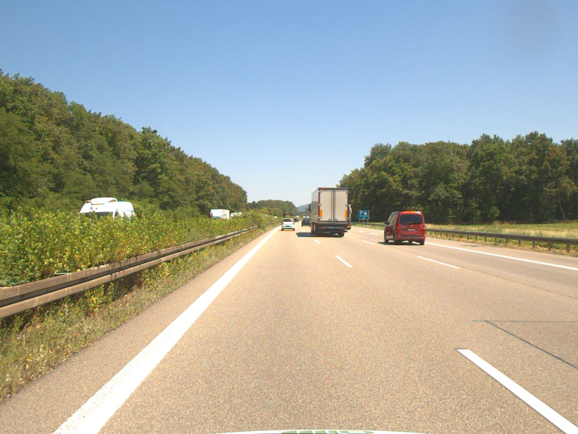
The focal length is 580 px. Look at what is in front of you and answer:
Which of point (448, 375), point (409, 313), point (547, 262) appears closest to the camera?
point (448, 375)

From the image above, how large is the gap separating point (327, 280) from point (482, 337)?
6973mm

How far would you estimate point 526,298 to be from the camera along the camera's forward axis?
1129 centimetres

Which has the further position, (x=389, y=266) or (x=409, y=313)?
(x=389, y=266)

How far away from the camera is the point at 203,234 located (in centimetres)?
2205

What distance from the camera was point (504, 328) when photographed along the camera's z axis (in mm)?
8181

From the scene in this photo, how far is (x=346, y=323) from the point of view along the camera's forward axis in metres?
8.47

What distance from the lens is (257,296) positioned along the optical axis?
37.4 feet

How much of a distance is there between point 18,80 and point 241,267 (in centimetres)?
7052

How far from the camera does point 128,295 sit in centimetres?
1160

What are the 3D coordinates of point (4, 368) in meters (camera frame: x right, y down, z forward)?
(-2.69, 1.36, 5.56)

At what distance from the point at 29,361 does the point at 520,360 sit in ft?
17.4

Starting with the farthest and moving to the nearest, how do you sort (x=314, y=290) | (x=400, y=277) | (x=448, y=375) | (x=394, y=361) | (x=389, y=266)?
(x=389, y=266), (x=400, y=277), (x=314, y=290), (x=394, y=361), (x=448, y=375)

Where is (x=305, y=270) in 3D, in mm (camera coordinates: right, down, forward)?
(489, 1490, 17066)

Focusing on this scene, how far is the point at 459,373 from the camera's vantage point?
19.0 feet

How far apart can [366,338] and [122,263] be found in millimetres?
5054

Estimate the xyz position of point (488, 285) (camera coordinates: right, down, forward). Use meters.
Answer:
(4.63, 1.52, 13.45)

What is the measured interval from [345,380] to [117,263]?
5.85 meters

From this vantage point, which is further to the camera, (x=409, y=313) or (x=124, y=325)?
(x=409, y=313)

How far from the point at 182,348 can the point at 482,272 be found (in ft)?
39.8

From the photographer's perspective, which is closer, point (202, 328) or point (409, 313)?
point (202, 328)

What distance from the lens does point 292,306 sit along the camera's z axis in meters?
10.2

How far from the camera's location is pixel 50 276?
8580 millimetres
